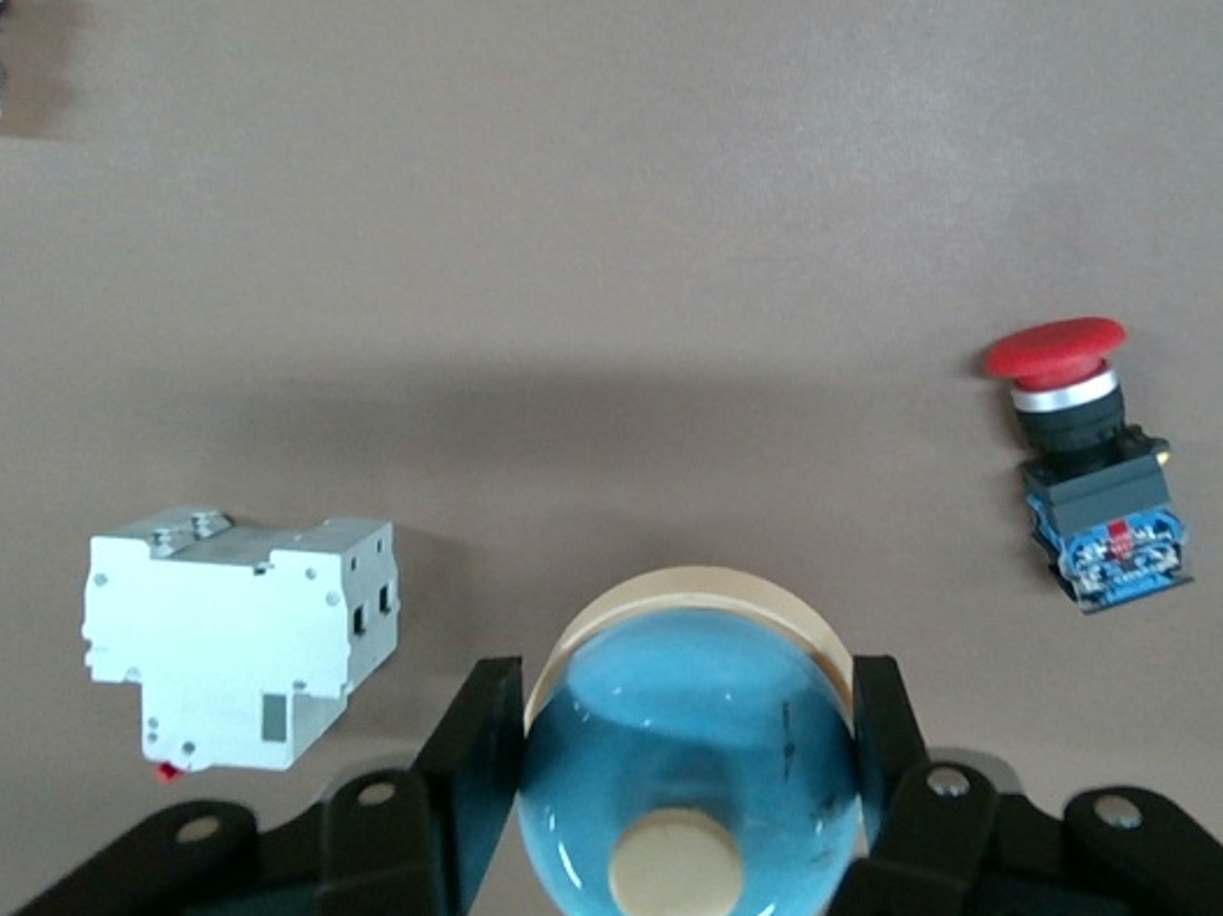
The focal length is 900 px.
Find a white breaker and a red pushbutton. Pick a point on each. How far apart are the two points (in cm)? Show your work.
White breaker: at (243, 628), depth ≈ 25.4 cm
Red pushbutton: at (1051, 355), depth ≈ 24.1 cm
Difference in the image plane ≈ 23.7 cm
Depth difference = 25.4 − 24.1 = 1.3 cm
Distance = √(difference in the image plane² + depth difference²) = √(23.7² + 1.3²) = 23.7 cm
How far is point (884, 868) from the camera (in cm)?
9.2
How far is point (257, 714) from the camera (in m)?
0.257
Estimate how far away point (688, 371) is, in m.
0.277
